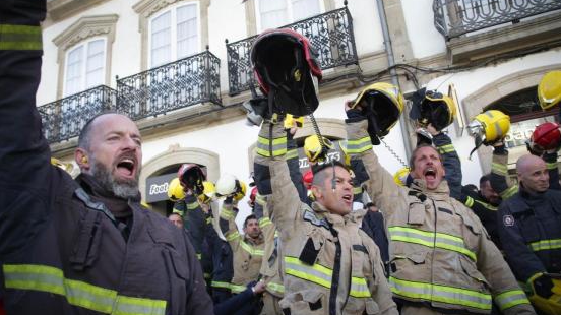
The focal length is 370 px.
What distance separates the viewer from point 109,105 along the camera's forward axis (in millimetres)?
10378

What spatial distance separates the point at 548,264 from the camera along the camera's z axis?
3381 millimetres

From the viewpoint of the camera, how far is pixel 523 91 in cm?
688

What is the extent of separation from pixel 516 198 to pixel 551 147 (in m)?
0.87

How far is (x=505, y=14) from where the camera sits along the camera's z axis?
672 centimetres

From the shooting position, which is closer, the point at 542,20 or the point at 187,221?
the point at 187,221

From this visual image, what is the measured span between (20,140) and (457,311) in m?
2.70

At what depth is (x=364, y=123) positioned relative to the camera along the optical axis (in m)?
3.00

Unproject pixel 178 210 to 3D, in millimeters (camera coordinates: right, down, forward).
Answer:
(-1514, 790, 5586)

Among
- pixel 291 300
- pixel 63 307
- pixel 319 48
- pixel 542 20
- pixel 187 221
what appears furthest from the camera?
pixel 319 48

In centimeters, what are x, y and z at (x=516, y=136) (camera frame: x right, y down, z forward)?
(437, -39, 676)

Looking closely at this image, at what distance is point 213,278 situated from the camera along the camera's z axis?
15.2 feet

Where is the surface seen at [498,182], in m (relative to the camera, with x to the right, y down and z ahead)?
(2.44, 0.28, 4.11)

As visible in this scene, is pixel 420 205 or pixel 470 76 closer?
pixel 420 205

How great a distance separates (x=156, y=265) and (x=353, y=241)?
1.40 meters

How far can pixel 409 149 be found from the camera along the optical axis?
698 cm

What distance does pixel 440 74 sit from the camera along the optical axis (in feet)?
23.6

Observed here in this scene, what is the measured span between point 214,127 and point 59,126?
515 centimetres

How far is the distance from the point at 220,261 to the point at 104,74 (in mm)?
8459

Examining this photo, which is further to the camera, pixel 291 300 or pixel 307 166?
pixel 307 166

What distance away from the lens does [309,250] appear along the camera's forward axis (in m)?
2.36

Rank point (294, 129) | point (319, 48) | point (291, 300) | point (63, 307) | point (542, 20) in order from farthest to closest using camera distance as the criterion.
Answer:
point (319, 48)
point (542, 20)
point (294, 129)
point (291, 300)
point (63, 307)

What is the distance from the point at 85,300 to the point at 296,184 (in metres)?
2.01
